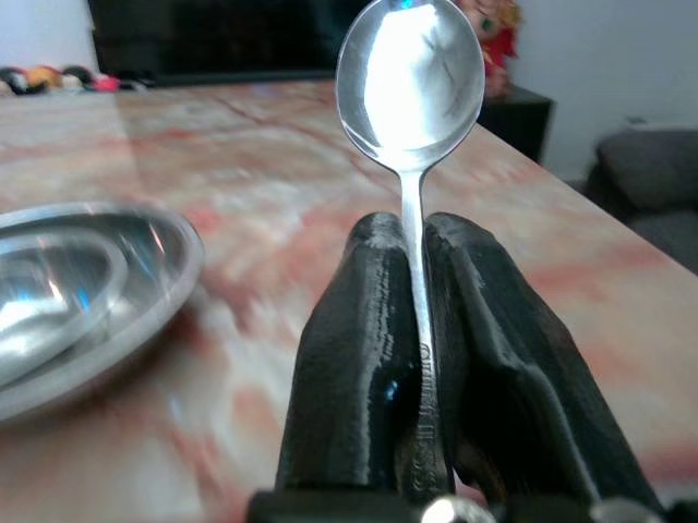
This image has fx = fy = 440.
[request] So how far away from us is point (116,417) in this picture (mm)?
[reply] 180
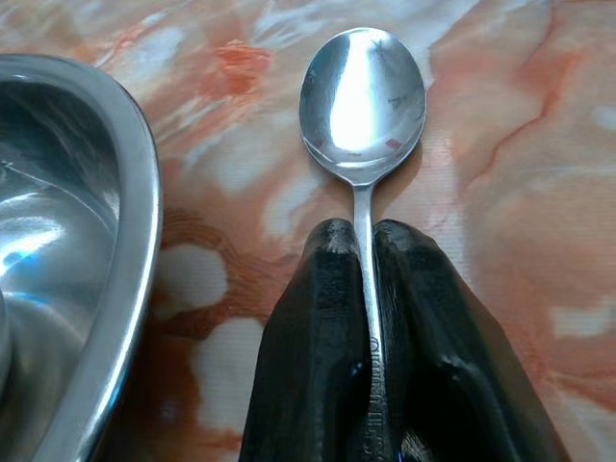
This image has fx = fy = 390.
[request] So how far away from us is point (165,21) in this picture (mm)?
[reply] 193
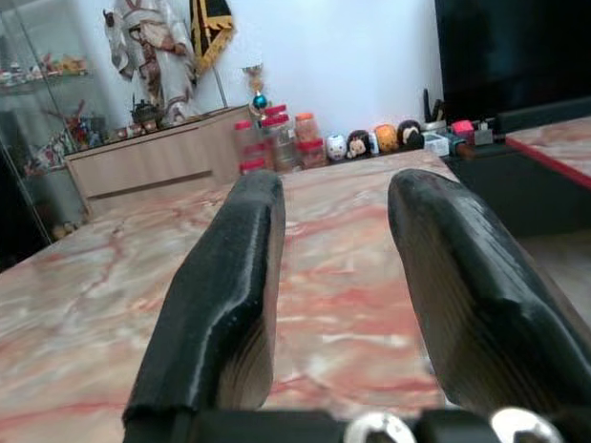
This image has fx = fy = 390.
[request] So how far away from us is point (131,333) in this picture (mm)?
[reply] 404
